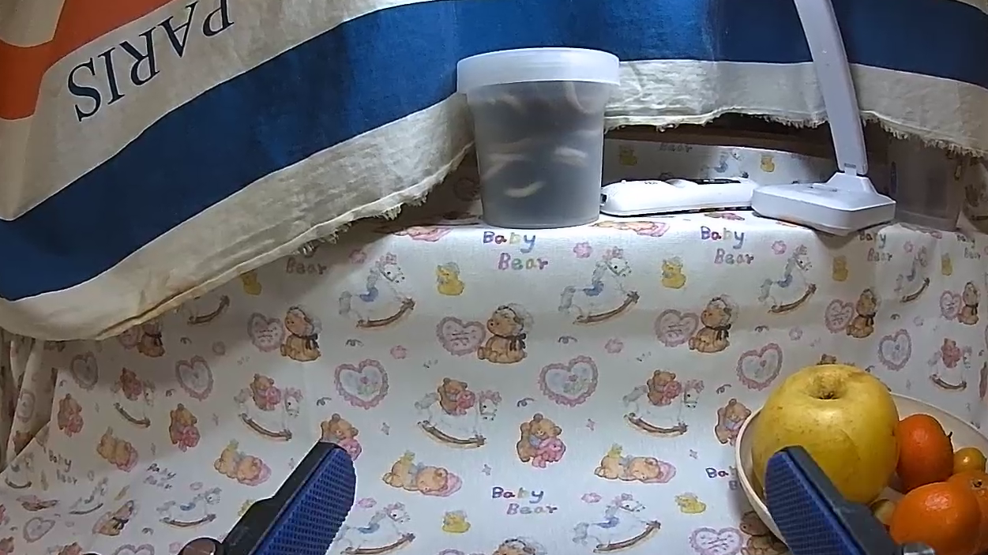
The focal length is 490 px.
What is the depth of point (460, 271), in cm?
27.3
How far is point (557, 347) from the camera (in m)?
0.293
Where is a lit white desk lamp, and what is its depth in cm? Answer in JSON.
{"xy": [828, 194], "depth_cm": 30.8}
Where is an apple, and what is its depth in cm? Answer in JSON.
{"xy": [828, 439], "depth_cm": 19.5}
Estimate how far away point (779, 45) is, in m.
0.337
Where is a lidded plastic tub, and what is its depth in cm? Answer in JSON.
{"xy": [536, 135], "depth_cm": 26.9}
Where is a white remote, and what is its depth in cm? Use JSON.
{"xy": [678, 194], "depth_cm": 32.9}
